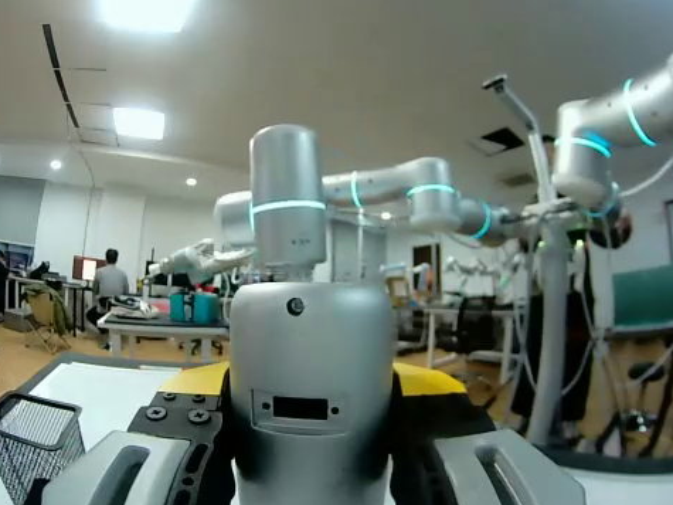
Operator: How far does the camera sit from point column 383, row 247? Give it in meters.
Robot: That's 5.506m.
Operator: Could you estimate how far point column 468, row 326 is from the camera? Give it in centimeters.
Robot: 259.9cm.
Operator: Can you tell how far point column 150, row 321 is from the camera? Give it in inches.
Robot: About 53.3in.
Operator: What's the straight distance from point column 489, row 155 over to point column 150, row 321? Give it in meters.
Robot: approx 3.890m
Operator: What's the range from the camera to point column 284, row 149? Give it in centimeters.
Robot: It's about 36.3cm away.
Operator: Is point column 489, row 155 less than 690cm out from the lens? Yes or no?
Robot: yes
